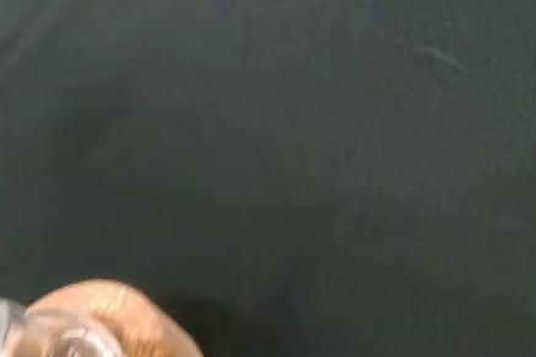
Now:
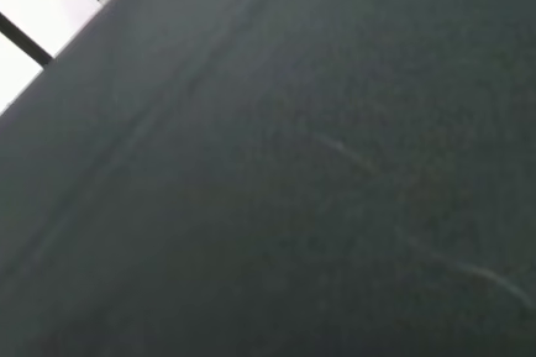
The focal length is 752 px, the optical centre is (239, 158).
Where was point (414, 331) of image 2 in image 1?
[387, 88]
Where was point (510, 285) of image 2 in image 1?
[451, 61]
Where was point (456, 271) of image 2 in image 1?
[414, 52]
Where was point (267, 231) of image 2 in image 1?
[262, 26]
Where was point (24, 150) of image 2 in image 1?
out of view
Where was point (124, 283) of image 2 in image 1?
[135, 61]
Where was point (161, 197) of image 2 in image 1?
out of view
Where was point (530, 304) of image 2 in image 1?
[464, 71]
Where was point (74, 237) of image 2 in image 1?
[69, 25]
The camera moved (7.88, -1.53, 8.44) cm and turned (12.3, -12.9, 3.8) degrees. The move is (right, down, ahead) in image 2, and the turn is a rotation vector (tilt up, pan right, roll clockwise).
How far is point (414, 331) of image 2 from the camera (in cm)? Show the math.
Match in image 1: (387, 88)
Lens distortion: small
With the camera's turn undone = (387, 88) rotated by (-12.3, 12.9, -3.8) degrees = (575, 235)
Disparity in x = 575 - 414 = 161 px
Pixels from centre = 575 - 239 = 336 px
Depth = (focal length * move right - pixels from centre * move ahead) / disparity = (752 * 7.88 - 336 * 8.44) / 161 = (5925.76 - 2835.84) / 161 = 3089.92 / 161 = 19.2 cm
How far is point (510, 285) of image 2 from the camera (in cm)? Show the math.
Match in image 1: (451, 61)
Lens distortion: small
With the camera's turn undone = (451, 61) rotated by (-12.3, 12.9, -3.8) degrees = (646, 201)
Disparity in x = 646 - 510 = 136 px
Pixels from centre = 646 - 239 = 407 px
Depth = (focal length * move right - pixels from centre * move ahead) / disparity = (752 * 7.88 - 407 * 8.44) / 136 = (5925.76 - 3435.08) / 136 = 2490.68 / 136 = 18.3 cm
